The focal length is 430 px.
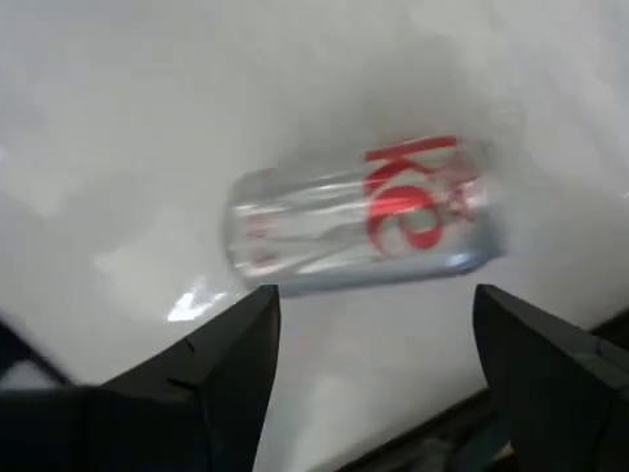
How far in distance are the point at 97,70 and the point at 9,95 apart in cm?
6.7

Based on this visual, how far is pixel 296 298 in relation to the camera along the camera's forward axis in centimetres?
27.3

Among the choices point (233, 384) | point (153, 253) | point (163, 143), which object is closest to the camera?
point (233, 384)

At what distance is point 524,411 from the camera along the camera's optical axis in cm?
8.0

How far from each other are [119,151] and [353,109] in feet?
0.480

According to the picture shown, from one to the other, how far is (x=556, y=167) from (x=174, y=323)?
10.22 inches

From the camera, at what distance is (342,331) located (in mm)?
272

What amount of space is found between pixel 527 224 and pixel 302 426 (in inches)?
8.35

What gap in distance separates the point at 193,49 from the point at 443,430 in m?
0.270

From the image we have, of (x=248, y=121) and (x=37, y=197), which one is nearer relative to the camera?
(x=248, y=121)

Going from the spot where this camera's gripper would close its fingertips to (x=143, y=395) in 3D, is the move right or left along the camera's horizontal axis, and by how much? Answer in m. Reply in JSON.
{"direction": "left", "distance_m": 0.040}

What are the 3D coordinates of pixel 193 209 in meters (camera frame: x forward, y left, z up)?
(0.267, 0.074, 0.017)

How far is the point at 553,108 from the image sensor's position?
196mm

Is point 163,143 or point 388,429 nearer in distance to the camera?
point 163,143

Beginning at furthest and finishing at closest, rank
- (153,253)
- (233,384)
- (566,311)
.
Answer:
1. (153,253)
2. (566,311)
3. (233,384)

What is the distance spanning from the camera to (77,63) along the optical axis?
25.1 centimetres

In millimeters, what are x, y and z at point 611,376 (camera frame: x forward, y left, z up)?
(60, -44, -21)

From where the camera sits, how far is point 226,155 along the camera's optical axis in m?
0.248

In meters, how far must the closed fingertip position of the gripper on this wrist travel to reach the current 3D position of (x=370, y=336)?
0.168

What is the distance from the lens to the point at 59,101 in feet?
0.865

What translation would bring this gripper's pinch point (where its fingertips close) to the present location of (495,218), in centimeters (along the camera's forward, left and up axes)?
(11.4, -8.0, 2.8)

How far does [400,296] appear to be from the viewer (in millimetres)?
253

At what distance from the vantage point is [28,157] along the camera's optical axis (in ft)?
0.934

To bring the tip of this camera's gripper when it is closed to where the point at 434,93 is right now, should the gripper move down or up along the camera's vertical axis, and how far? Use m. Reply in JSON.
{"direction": "up", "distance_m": 0.089}

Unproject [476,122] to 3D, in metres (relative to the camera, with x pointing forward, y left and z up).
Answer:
(0.207, -0.081, 0.057)

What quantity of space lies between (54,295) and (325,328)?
0.207 metres

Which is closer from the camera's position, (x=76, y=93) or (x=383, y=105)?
(x=383, y=105)
